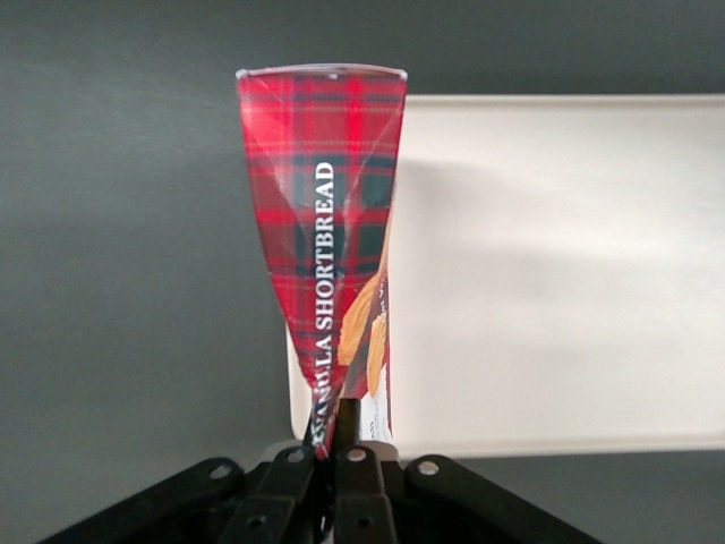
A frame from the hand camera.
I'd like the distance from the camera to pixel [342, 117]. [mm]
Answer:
I'd say 102mm.
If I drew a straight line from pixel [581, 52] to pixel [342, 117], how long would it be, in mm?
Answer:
Around 274mm.
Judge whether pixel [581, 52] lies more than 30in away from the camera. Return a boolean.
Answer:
false
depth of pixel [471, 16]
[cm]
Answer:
Roughly 29.1cm from the viewpoint.
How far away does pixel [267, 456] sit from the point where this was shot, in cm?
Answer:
The camera is 34.7cm from pixel [267, 456].
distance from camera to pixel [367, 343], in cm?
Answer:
It's 15.6cm away.
